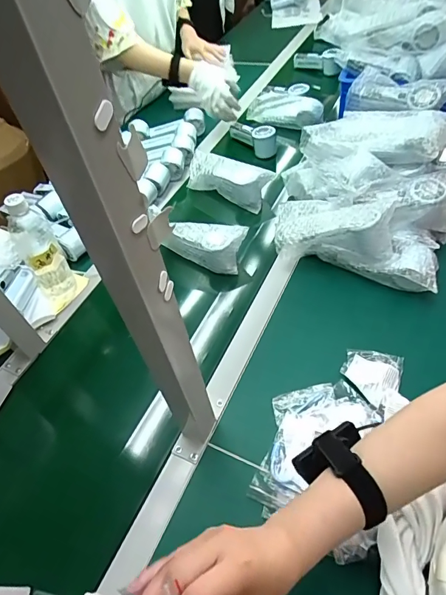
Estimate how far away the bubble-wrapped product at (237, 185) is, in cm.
90.5
